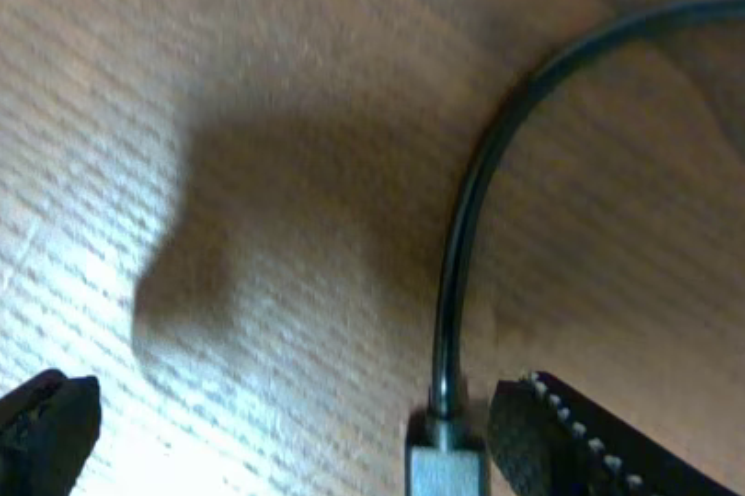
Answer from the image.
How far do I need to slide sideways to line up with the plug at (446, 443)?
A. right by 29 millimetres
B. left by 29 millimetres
A
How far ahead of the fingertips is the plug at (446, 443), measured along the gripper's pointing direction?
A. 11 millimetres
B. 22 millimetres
A
